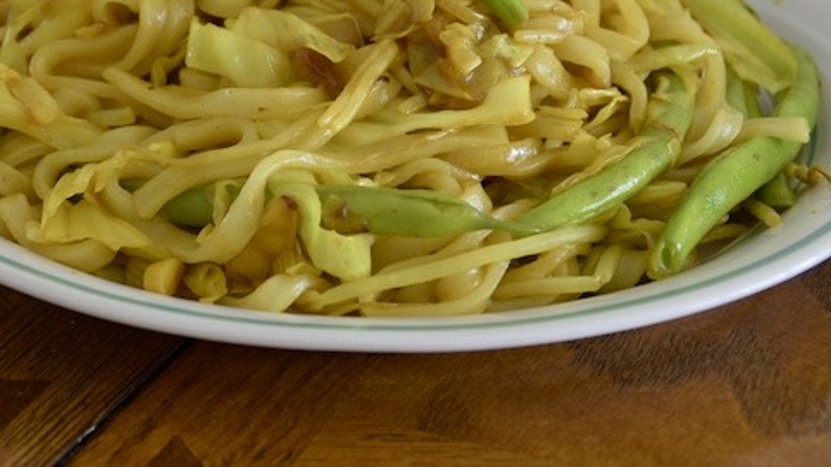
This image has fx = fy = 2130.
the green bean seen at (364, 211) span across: 10mm
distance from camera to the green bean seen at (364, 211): 459mm
